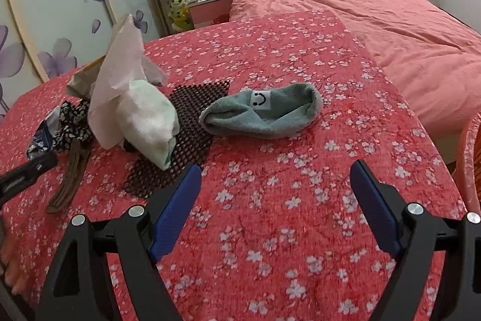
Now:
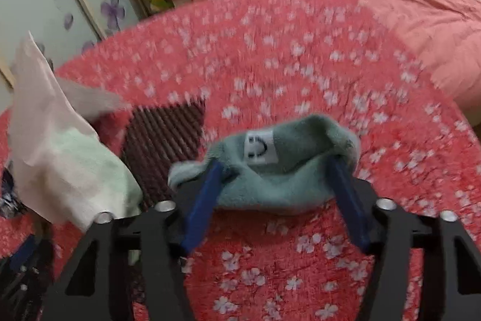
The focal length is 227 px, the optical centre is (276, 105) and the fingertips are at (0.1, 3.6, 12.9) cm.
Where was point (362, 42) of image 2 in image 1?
[339, 55]
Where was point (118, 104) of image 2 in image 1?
[164, 81]
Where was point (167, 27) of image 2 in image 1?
[201, 38]
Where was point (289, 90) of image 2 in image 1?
[284, 80]
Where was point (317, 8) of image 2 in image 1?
[312, 33]
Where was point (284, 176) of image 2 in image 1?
[274, 118]
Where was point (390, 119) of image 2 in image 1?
[348, 97]
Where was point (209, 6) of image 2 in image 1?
[234, 27]
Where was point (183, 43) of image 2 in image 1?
[214, 49]
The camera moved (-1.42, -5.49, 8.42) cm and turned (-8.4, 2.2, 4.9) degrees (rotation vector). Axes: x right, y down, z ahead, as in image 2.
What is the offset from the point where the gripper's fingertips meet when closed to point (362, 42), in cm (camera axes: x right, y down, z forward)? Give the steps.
Match in image 1: (339, 55)
Lens distortion: too large to triangulate
Depth ≈ 19.0 cm
Right of the camera ≈ 7.7 cm
Down from the camera ≈ -5.7 cm
From the fingertips = (right, down, depth) − fingertips = (7.7, -5.7, 19.0) − (0.1, 3.6, 12.9) = (7.6, -9.3, 6.1) cm
If I closed now, would that point be between the fingertips? no
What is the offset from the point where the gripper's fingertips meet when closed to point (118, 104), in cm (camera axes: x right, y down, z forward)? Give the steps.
Match in image 1: (164, 81)
Lens distortion: significant, but it mostly cancels in the depth
Corrected for the turn = (164, 81) rotated by (8.4, -2.2, -4.9) degrees = (147, 56)
Parallax in y = 56 − 104 = -48 px
Pixels from centre = 56 − 105 = -49 px
Depth = (focal length × move down − pixels from centre × move ahead) ÷ parallax = (227 × (-5.49) − (-49) × 8.42) ÷ (-48) = (-1246.23 − (-412.58)) ÷ (-48) = -833.65 ÷ (-48) = 17.4 cm
Right of the camera ≈ -14.8 cm
Down from the camera ≈ 0.0 cm
From the fingertips = (right, down, depth) − fingertips = (-14.8, 0.0, 17.4) − (0.1, 3.6, 12.9) = (-14.9, -3.6, 4.5) cm
If I closed now, would that point be between the fingertips? no
